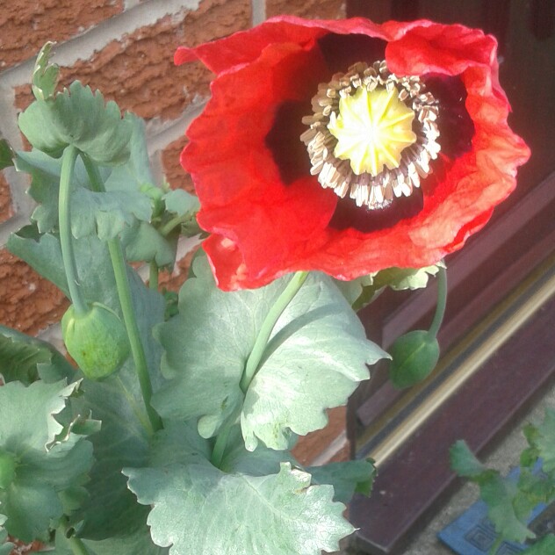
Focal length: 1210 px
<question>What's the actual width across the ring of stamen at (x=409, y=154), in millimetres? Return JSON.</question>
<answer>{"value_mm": 39}</answer>
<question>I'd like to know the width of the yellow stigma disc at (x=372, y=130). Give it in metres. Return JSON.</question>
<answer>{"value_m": 0.024}</answer>
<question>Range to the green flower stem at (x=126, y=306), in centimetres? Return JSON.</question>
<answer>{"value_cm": 35.4}</answer>
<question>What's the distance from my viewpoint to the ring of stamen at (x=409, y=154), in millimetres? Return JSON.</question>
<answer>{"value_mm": 354}</answer>
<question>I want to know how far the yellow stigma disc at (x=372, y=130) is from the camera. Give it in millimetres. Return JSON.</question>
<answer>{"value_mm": 334}</answer>
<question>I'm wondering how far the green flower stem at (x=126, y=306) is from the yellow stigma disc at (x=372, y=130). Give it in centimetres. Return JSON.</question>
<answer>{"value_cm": 8.8}</answer>
